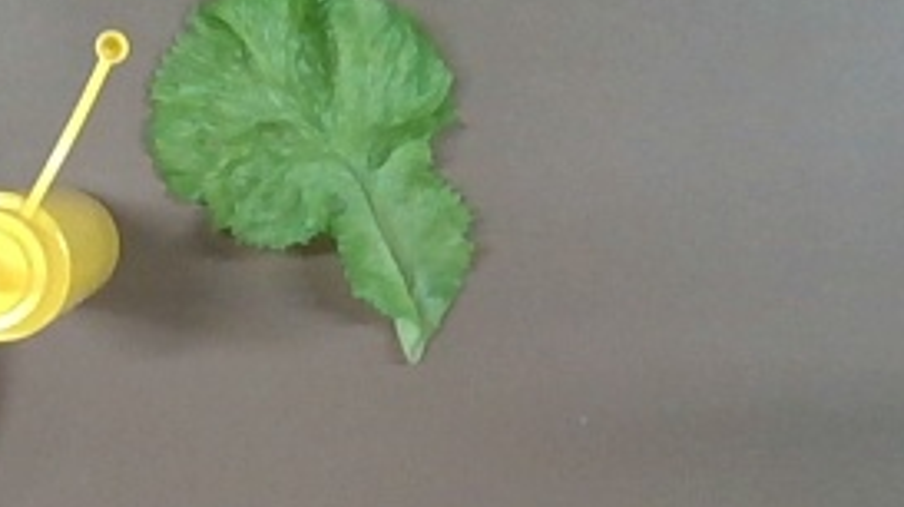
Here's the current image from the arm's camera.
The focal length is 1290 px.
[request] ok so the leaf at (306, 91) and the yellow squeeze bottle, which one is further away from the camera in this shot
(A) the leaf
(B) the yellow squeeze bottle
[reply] A
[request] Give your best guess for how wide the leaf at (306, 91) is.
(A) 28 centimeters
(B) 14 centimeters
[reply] B
